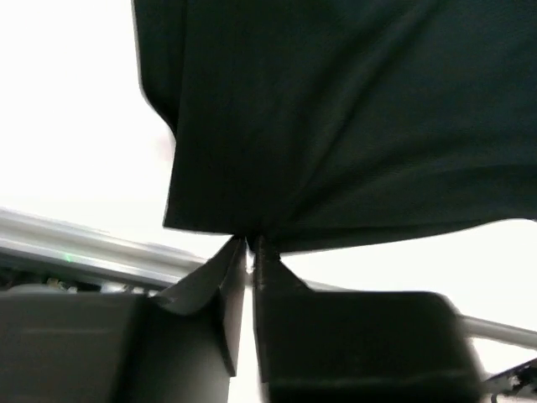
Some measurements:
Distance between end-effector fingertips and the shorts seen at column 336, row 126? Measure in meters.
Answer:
The gap is 0.076 meters.
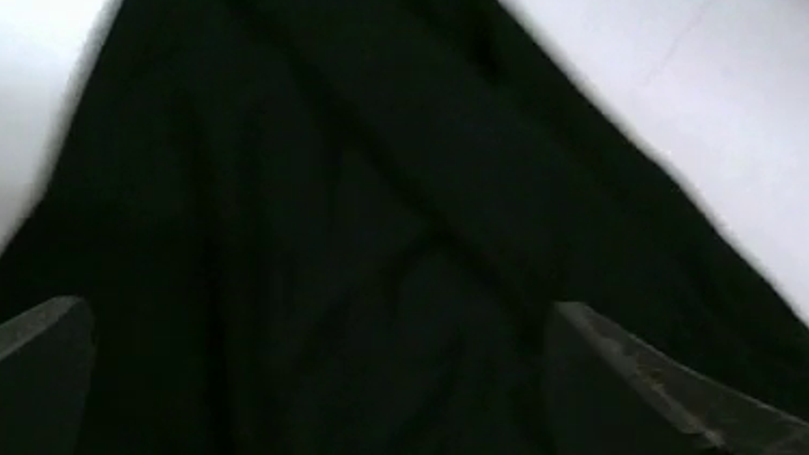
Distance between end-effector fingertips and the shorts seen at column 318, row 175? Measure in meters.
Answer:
The gap is 0.157 meters.
